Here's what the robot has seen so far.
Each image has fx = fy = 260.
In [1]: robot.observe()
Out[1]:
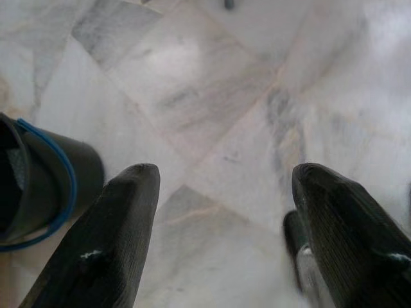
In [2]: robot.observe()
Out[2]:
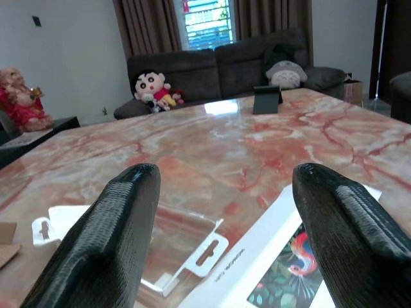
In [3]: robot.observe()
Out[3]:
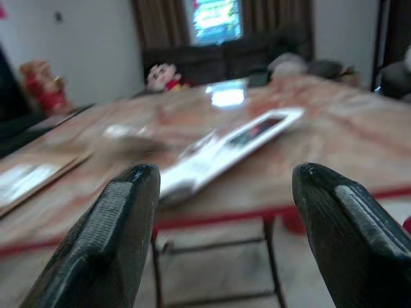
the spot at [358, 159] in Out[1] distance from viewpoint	60.0 centimetres.
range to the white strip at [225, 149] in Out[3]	33.7 centimetres.
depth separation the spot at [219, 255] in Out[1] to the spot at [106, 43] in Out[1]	13.4 centimetres.
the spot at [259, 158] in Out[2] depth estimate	44.7 centimetres.
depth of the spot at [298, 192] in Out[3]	9.8 centimetres.
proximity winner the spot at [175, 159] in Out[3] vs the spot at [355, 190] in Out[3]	The spot at [355, 190] in Out[3].
